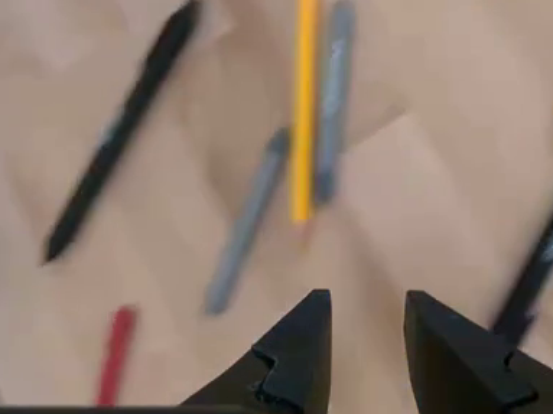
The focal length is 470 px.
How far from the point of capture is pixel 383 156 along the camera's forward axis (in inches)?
7.74

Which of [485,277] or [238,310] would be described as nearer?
[485,277]

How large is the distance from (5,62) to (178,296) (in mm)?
157

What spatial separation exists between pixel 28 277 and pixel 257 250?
119 mm

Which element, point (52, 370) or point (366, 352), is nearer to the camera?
point (366, 352)

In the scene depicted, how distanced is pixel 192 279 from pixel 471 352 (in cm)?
16.1

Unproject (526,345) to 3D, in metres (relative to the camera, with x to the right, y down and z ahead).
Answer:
(0.097, 0.054, 0.170)

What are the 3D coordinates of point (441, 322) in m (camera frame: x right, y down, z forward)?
(0.031, 0.021, 0.084)

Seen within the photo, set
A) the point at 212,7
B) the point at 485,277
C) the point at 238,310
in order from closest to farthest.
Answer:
the point at 485,277 → the point at 238,310 → the point at 212,7

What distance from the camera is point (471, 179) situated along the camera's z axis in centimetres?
18.4

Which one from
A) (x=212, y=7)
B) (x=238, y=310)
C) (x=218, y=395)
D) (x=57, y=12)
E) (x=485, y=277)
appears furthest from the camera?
(x=57, y=12)

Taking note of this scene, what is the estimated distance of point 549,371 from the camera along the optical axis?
0.207 feet

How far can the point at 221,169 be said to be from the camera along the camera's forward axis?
0.219 metres

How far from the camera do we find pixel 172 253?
221 mm

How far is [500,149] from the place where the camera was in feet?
0.597

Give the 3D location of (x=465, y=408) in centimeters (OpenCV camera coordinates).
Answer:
(2.9, 3.1, 6.8)

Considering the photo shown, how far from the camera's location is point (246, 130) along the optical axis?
8.56 inches

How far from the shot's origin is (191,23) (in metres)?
0.228

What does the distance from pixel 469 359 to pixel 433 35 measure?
0.164 metres

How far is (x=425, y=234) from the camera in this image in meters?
0.187

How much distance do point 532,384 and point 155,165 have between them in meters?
0.197

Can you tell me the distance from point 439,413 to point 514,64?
0.157m

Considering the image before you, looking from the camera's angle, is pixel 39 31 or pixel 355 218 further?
pixel 39 31
